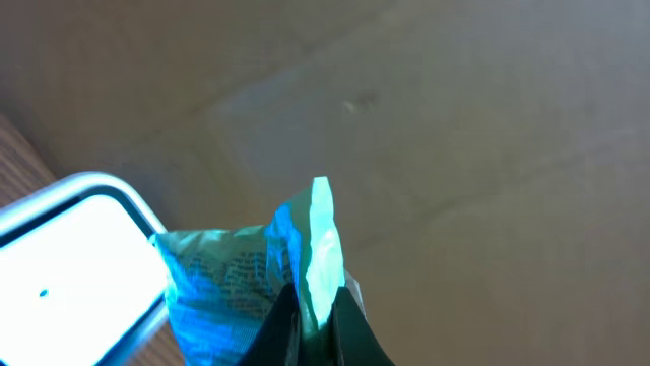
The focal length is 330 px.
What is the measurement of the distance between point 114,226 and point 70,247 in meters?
0.022

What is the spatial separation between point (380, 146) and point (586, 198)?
0.159 metres

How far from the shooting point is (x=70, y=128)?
0.835 ft

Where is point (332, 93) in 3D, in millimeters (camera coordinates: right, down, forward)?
(7, -63, 235)

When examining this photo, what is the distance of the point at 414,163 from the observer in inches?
9.76

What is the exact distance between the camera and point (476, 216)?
259mm

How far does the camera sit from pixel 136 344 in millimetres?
156

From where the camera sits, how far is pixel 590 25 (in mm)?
207

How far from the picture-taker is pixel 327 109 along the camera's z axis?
0.782ft

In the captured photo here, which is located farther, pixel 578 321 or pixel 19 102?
pixel 578 321

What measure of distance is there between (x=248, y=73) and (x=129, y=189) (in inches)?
4.30

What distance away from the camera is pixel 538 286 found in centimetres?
27.2

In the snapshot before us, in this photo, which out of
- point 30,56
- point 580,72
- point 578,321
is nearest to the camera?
point 580,72

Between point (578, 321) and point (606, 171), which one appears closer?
point (606, 171)

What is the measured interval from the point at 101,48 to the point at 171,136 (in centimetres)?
7.6

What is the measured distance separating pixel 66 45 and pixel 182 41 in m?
0.086

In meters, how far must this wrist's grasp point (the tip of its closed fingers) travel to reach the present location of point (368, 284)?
0.200

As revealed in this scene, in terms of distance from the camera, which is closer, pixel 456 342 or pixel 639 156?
pixel 639 156

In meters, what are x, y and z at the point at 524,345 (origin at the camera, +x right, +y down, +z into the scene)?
(0.182, 0.147, 0.294)

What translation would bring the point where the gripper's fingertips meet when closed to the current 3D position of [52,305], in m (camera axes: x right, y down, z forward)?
(-0.121, 0.021, 0.052)

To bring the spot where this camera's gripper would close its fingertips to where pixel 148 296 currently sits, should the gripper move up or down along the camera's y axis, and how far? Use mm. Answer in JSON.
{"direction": "down", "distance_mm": 27}

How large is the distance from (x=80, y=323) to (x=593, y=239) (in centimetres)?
34.0

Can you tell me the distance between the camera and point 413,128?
0.240 meters

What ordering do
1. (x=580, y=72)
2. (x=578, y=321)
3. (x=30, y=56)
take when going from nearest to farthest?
(x=580, y=72), (x=30, y=56), (x=578, y=321)

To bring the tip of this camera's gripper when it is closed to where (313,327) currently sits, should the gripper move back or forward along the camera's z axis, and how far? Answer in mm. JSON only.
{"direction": "back", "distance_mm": 18}

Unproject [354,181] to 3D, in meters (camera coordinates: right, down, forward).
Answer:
(0.025, 0.000, 0.255)

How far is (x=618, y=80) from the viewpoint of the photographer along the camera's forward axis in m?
0.216
